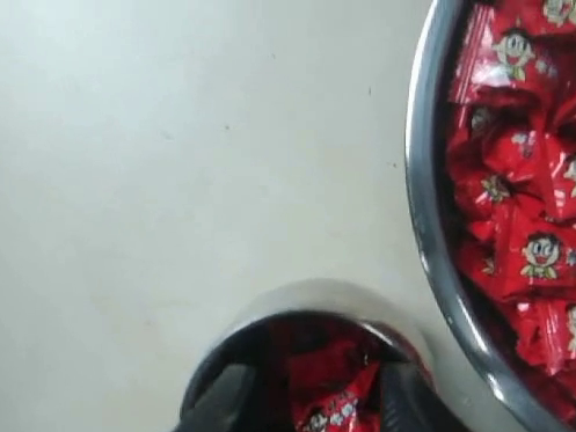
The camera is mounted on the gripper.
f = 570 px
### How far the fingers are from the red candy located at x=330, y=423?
7 centimeters.

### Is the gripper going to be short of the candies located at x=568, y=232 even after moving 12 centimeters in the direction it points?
No.

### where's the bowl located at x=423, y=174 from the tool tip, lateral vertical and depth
Right 3 centimeters, up 3 centimeters and forward 7 centimeters.

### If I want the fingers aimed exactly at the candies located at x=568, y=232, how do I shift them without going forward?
Right 8 centimeters and up 2 centimeters.

